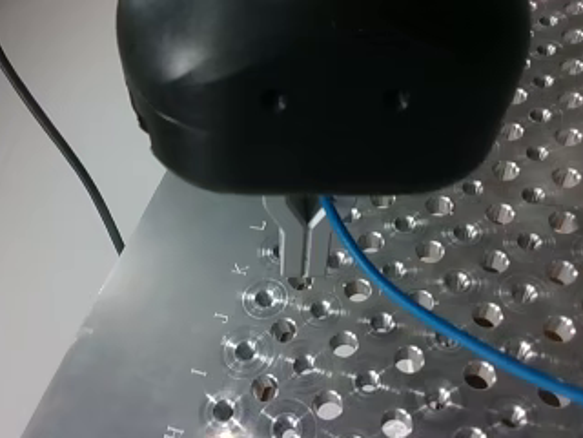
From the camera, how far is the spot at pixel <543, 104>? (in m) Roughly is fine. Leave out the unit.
0.22
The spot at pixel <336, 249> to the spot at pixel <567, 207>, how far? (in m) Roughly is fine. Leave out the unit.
0.08
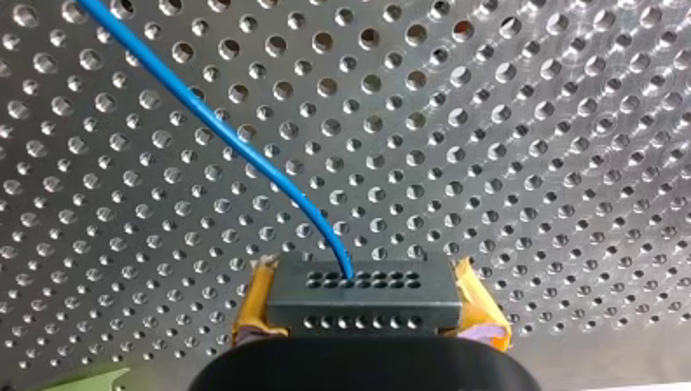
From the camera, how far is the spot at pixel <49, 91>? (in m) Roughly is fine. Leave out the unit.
0.24
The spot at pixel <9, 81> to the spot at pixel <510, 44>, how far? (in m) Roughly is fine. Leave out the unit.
0.22
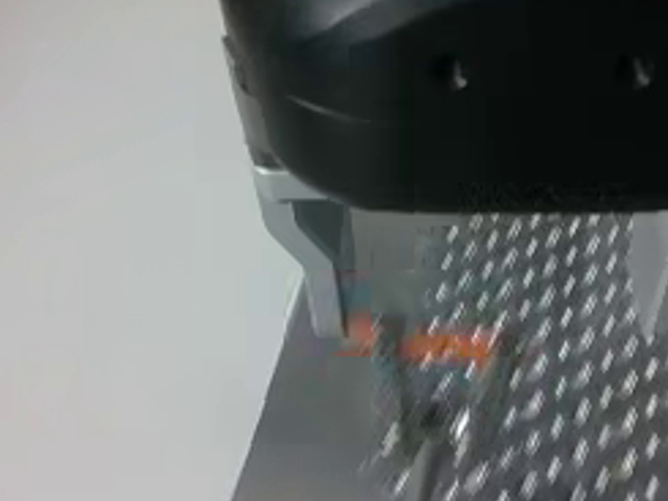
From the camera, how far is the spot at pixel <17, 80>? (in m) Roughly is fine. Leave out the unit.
0.51
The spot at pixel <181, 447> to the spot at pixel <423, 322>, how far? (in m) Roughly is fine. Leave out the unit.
0.12
